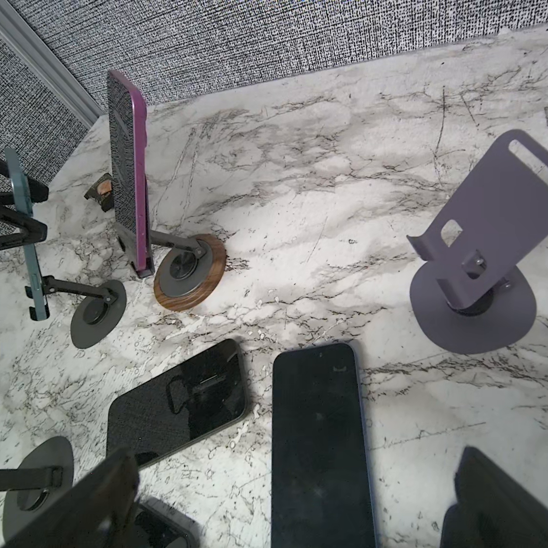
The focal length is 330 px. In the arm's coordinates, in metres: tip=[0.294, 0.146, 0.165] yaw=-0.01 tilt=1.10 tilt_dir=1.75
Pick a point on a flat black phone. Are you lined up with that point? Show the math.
Flat black phone: at (318, 455)
Where the gripper would land if lowered vertically: (383, 500)
Gap right in the picture ~ -0.042 m
Gap up in the picture ~ 0.026 m
Picture right, in the arm's axes = (cos(yaw), sin(yaw)) = (cos(-0.01), sin(-0.01)) = (1.000, -0.010)
Picture up, in the arm's axes = (-sin(yaw), cos(yaw)) = (0.010, 1.000)
Move = gap right * picture right + gap up * picture up = -0.042 * (1.000, -0.010) + 0.026 * (0.010, 1.000) = (-0.042, 0.026) m
Goal = tip + move = (0.294, 0.146) + (-0.042, 0.026) = (0.252, 0.172) m
Distance to move = sqrt((-0.042)**2 + 0.026**2) = 0.049 m
Lined up (within 0.02 m)? 0.049 >= 0.02, so no
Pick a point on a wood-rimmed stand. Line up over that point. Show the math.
Wood-rimmed stand: at (189, 275)
Where the gripper would land if lowered vertically: (383, 500)
Gap right in the picture ~ -0.190 m
Gap up in the picture ~ 0.205 m
Picture right, in the arm's axes = (cos(yaw), sin(yaw)) = (cos(-0.01), sin(-0.01)) = (1.000, -0.010)
Picture up, in the arm's axes = (-sin(yaw), cos(yaw)) = (0.010, 1.000)
Move = gap right * picture right + gap up * picture up = -0.190 * (1.000, -0.010) + 0.205 * (0.010, 1.000) = (-0.188, 0.207) m
Goal = tip + move = (0.294, 0.146) + (-0.188, 0.207) = (0.106, 0.353) m
Distance to move = sqrt((-0.188)**2 + 0.207**2) = 0.280 m
Lined up to begin with (within 0.02 m)? 0.280 >= 0.02, so no
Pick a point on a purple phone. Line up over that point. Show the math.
Purple phone: at (128, 167)
Where the gripper would land if lowered vertically: (383, 500)
Gap right in the picture ~ -0.159 m
Gap up in the picture ~ 0.214 m
Picture right, in the arm's axes = (cos(yaw), sin(yaw)) = (cos(-0.01), sin(-0.01)) = (1.000, -0.010)
Picture up, in the arm's axes = (-sin(yaw), cos(yaw)) = (0.010, 1.000)
Move = gap right * picture right + gap up * picture up = -0.159 * (1.000, -0.010) + 0.214 * (0.010, 1.000) = (-0.157, 0.216) m
Goal = tip + move = (0.294, 0.146) + (-0.157, 0.216) = (0.137, 0.362) m
Distance to move = sqrt((-0.157)**2 + 0.216**2) = 0.267 m
Lined up to begin with (within 0.02 m)? 0.267 >= 0.02, so no
